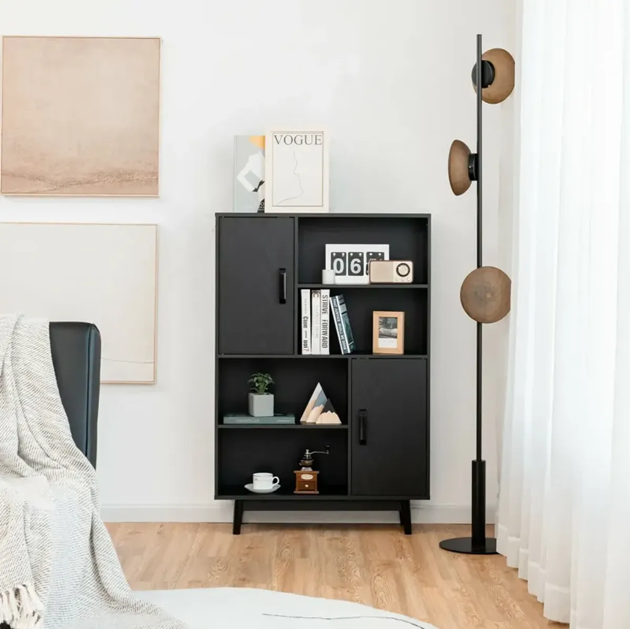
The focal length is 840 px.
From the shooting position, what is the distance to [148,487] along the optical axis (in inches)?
153

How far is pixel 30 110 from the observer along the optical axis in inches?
152

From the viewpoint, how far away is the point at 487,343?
3871 millimetres

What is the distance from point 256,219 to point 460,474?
58.9 inches

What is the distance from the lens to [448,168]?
3480mm

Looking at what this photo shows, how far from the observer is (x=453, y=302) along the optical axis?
388cm

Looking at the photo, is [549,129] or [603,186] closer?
[603,186]

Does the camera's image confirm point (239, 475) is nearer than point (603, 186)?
No

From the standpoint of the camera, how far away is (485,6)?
12.7ft

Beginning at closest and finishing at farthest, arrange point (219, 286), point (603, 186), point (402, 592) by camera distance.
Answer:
point (603, 186)
point (402, 592)
point (219, 286)

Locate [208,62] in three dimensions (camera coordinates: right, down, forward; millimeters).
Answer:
(-490, -1158, 3879)

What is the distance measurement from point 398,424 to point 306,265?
0.84 m

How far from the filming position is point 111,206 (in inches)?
153

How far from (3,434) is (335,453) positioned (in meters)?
1.74

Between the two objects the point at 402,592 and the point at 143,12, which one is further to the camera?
the point at 143,12

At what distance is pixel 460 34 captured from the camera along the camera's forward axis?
3871 millimetres

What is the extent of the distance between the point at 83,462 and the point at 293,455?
1.48m

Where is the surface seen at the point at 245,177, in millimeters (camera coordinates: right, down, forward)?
(-309, -608, 3738)

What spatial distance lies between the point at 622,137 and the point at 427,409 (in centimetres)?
181

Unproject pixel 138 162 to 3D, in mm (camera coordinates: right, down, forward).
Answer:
(-806, -697, 3855)

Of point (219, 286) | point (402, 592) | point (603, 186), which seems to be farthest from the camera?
point (219, 286)

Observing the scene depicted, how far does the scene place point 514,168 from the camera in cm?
330

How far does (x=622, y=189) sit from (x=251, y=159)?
2016mm
